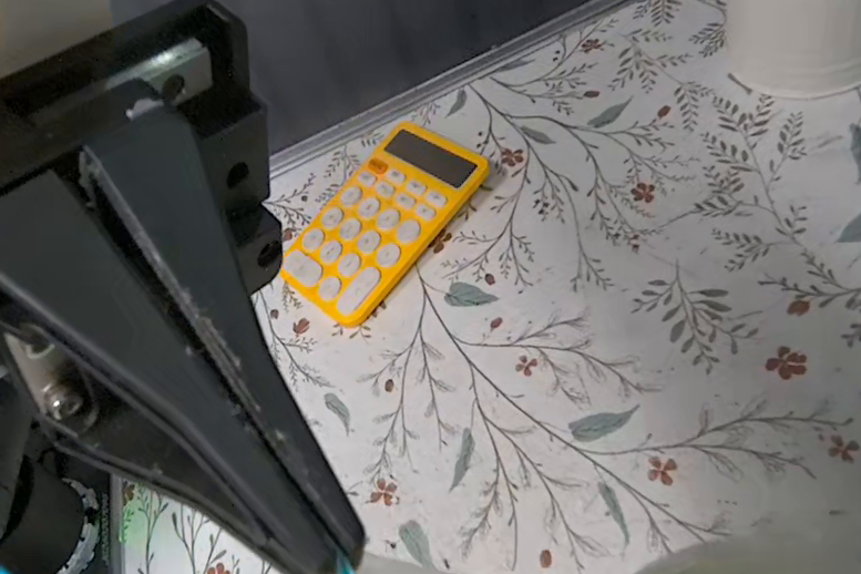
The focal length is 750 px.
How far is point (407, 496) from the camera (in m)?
0.403
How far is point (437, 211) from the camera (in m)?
0.482
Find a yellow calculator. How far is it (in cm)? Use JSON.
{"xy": [378, 223], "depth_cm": 49.8}
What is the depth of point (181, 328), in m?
0.125
